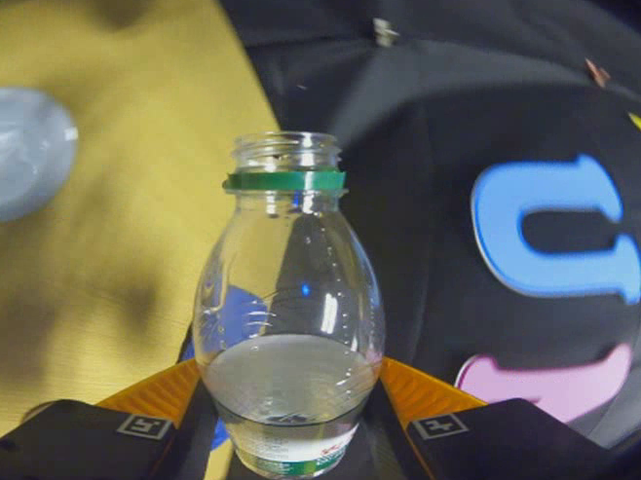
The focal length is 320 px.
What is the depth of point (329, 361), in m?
0.090
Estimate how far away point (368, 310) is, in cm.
9.4
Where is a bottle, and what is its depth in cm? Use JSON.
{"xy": [290, 309], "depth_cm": 8.7}
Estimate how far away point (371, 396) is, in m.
0.107
